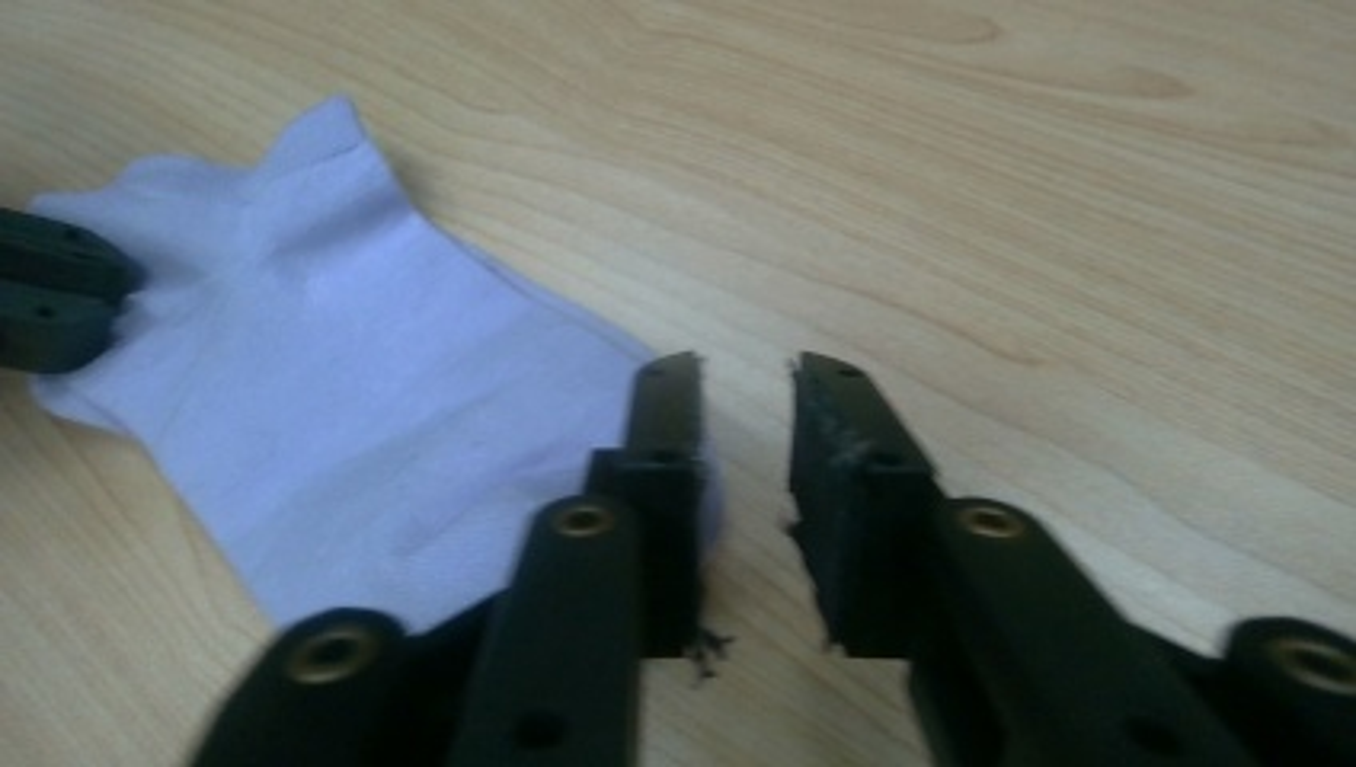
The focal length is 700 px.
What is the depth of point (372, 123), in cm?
20.6
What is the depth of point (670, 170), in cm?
18.7
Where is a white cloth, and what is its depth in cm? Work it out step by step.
Location: (369, 394)
Edge pixels: (182, 497), (416, 214)
Apparent size = √((416 − 182)² + (497 − 214)²) = 367 px
Physical size ≈ 8.6 cm
Depth = focal length × physical size / apparent size = 700 × 8.6 / 367 = 16.4 cm
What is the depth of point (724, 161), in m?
0.19
